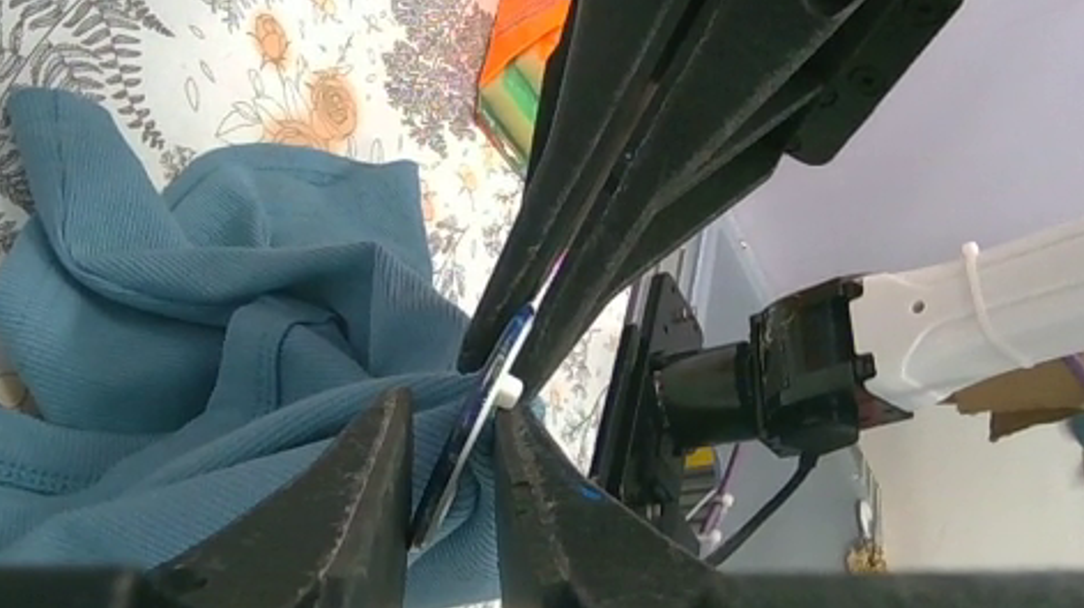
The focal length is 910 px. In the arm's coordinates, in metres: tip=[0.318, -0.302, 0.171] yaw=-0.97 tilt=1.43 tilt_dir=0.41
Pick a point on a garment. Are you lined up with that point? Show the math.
Garment: pixel (196, 330)
Going straight down, the gripper lands at: (94, 501)
Gap right in the image ≈ 0.037 m
Gap up in the image ≈ 0.063 m
Image right, in the arm's axes = (cos(yaw), sin(yaw)) = (cos(-0.97), sin(-0.97)) = (0.565, -0.825)
Image up, in the arm's axes = (-sin(yaw), cos(yaw)) = (0.825, 0.565)
Move = gap right * image right + gap up * image up = 0.037 * (0.565, -0.825) + 0.063 * (0.825, 0.565) = (0.073, 0.005) m
New position = tip + move = (0.318, -0.302) + (0.073, 0.005) = (0.391, -0.297) m
Distance to move = sqrt(0.073^2 + 0.005^2) = 0.073 m
Lined up (within 0.02 m)? 0.073 >= 0.02, so no
